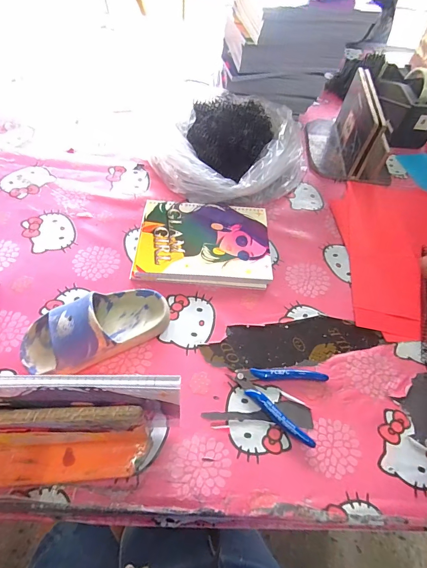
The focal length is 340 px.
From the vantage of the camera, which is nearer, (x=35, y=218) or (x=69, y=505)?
(x=69, y=505)

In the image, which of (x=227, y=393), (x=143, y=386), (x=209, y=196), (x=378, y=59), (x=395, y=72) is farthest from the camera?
(x=378, y=59)

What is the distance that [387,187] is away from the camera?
658 mm

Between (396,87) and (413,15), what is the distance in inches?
31.66

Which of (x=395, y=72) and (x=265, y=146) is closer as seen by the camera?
(x=265, y=146)

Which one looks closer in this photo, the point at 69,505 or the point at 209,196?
the point at 69,505

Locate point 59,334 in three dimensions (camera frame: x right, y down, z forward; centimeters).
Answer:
(-17.7, 5.9, 38.5)

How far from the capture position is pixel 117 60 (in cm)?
92.8

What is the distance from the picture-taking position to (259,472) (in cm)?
36.2

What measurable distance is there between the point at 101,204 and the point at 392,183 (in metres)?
0.56

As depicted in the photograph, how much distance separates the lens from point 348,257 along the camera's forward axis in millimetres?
542

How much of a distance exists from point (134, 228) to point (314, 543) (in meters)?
1.13

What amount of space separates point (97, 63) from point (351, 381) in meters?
0.98

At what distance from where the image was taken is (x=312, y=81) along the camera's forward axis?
67.7 centimetres

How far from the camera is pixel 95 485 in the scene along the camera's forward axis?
1.123 feet

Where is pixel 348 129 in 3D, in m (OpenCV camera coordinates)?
(0.272, -0.312, 0.675)

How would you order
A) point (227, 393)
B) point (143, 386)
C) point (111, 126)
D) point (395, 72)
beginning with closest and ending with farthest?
point (143, 386) → point (227, 393) → point (111, 126) → point (395, 72)

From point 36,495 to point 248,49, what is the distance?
0.71 m

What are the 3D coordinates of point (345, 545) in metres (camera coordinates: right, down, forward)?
(0.413, 0.821, 1.051)

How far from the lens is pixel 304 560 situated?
1.03 meters

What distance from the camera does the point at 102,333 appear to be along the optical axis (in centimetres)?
38.4

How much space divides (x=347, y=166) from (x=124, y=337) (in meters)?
0.54

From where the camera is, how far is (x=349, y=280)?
51.9cm
